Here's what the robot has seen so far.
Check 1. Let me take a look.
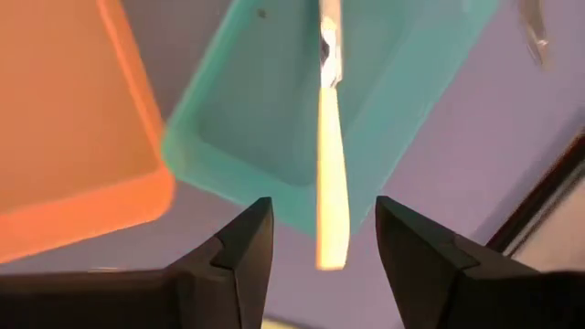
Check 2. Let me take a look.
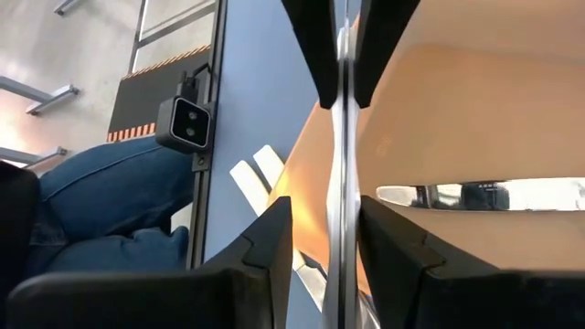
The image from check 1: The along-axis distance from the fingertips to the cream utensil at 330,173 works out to 65 mm.
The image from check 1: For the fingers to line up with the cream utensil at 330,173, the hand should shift 13 mm to the right.
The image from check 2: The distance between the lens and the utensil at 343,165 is 93 mm.
